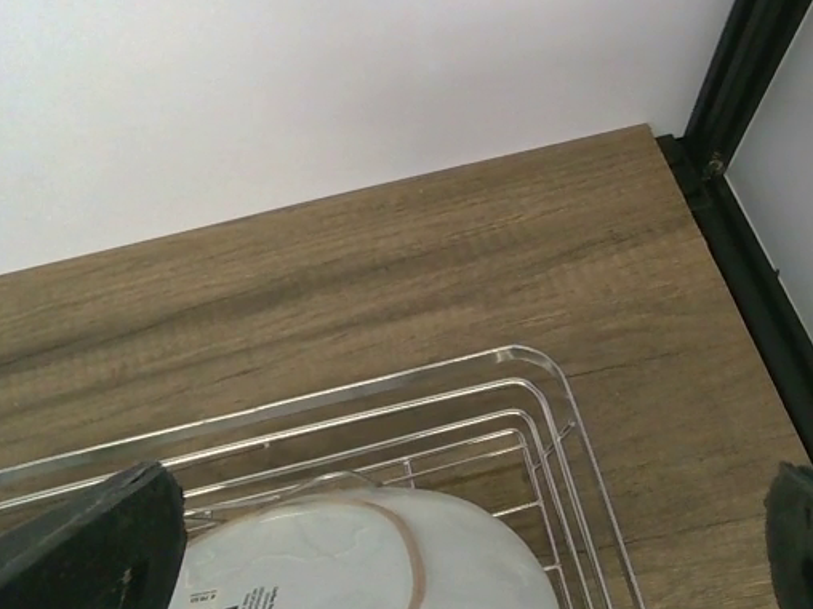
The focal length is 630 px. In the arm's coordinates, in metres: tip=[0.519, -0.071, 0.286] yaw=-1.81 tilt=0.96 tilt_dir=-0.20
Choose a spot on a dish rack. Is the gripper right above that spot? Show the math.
Dish rack: pixel (469, 438)
Going straight down, the gripper lands at: (495, 580)
Offset right in the image ≈ -0.016 m
Offset up in the image ≈ 0.084 m
Image right, in the arm's axes = (cos(yaw), sin(yaw)) = (cos(-1.81), sin(-1.81)) = (-0.237, -0.972)
Image up, in the arm's axes = (-sin(yaw), cos(yaw)) = (0.972, -0.237)
Move = offset right × image right + offset up × image up = -0.016 × (-0.237, -0.972) + 0.084 × (0.972, -0.237) = (0.085, -0.004) m
Goal = tip + move = (0.519, -0.071) + (0.085, -0.004) = (0.604, -0.075) m
Distance to move = √(0.085² + (-0.004)²) = 0.085 m
Lined up (within 0.02 m)? 0.085 ≥ 0.02, so no
